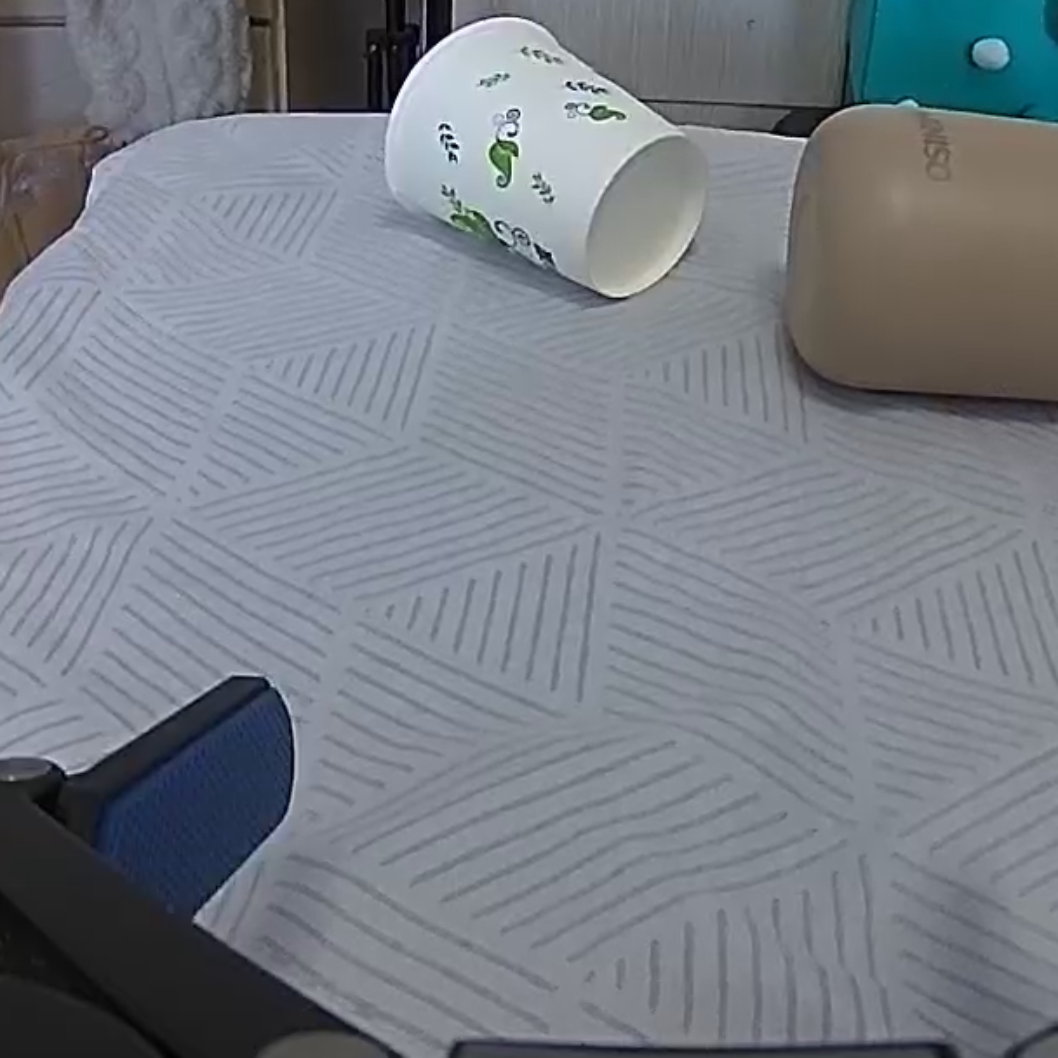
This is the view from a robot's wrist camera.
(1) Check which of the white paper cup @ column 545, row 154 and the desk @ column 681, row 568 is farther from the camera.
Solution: The white paper cup.
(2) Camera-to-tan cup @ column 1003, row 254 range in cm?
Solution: 31.1 cm.
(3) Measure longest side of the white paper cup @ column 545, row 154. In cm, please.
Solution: 9.9 cm.
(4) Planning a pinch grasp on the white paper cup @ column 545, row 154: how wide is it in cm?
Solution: 5.9 cm.
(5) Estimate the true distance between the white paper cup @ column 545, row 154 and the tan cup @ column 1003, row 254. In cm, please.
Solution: 13.1 cm.
